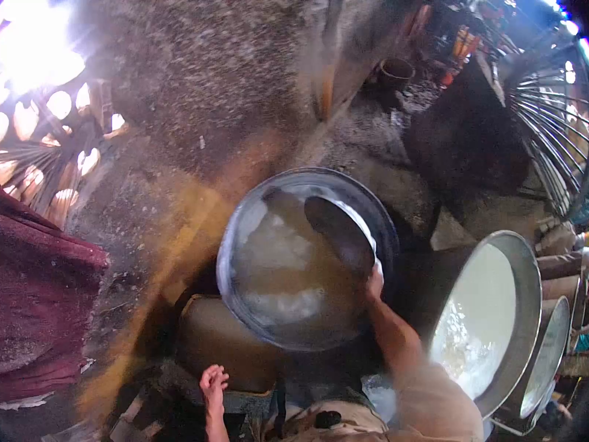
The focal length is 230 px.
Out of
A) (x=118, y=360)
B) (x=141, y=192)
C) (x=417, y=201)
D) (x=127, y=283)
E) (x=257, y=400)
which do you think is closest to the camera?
(x=141, y=192)

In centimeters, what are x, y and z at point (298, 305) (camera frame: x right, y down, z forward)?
(1.5, 29.1, 74.8)

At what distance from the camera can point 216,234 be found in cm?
91.6

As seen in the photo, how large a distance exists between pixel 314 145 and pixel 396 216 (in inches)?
27.21

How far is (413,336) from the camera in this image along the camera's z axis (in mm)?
361

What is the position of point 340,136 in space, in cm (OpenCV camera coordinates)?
(30.6, -55.8, 141.4)

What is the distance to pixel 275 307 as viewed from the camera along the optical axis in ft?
2.564

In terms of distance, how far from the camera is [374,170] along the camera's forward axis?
1.413m

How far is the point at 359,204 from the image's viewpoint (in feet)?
2.633

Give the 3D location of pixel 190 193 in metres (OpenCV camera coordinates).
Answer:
(-0.298, -0.081, 0.602)

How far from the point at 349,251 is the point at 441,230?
89.0cm

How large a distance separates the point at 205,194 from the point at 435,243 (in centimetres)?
131.5

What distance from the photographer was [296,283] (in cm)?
78.5

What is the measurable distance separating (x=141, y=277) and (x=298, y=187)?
62.0 cm

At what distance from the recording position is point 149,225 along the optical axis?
512mm

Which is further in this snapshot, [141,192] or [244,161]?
[244,161]

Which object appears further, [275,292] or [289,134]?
[289,134]

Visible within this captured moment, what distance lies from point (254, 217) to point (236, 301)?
30.3 cm

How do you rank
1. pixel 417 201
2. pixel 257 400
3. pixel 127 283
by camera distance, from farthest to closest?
1. pixel 417 201
2. pixel 257 400
3. pixel 127 283

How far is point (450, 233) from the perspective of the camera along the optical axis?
1.181 m

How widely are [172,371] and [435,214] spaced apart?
191.9 centimetres

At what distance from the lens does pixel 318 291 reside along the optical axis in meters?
0.747
